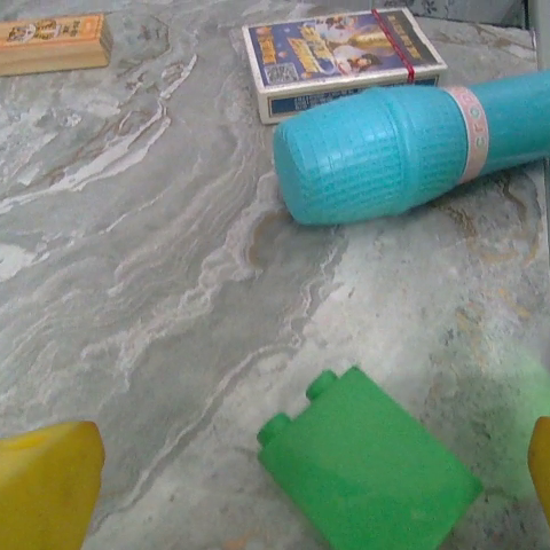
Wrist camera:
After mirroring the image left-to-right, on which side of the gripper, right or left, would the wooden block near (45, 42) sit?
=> right
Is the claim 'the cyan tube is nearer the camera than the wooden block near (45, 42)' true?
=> yes
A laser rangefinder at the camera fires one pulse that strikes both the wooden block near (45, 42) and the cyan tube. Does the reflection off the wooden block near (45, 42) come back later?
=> yes
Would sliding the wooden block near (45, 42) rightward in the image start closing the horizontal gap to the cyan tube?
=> yes
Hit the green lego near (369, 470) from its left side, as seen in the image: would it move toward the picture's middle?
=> no
